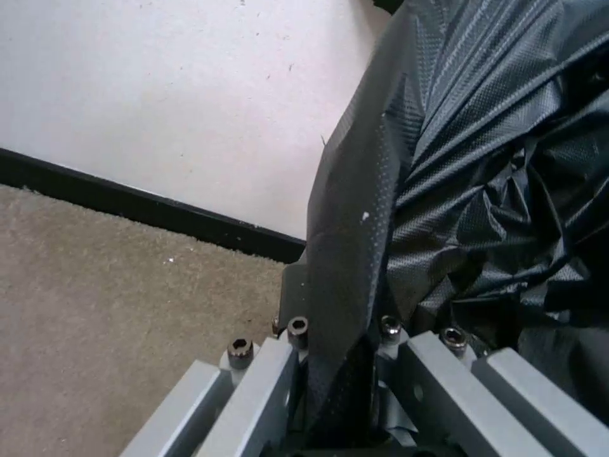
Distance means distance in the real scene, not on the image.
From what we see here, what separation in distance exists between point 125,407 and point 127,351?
59 millimetres

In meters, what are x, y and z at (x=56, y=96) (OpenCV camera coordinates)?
(-0.342, -0.140, 0.422)

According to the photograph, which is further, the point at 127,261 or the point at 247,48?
the point at 127,261

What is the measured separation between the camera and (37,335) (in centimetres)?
40.4

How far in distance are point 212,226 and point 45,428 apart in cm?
30.6

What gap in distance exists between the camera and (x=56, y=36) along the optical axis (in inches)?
15.05

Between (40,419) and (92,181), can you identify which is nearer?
(40,419)

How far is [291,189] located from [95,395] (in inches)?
14.04

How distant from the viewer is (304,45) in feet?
1.329

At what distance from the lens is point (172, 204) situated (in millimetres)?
533

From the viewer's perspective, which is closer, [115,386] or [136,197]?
[115,386]

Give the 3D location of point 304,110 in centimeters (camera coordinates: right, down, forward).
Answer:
(0.1, -13.4, 45.7)

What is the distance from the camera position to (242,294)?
558mm

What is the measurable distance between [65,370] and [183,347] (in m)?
0.145

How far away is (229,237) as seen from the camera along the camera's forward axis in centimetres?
58.1

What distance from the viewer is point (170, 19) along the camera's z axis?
1.247 ft

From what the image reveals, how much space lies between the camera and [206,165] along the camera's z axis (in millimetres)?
500

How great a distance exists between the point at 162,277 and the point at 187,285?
0.133 ft

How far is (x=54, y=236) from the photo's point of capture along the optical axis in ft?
1.561

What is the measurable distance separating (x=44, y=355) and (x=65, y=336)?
2.7cm

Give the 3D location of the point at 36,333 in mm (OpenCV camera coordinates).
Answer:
(-354, 101, 405)
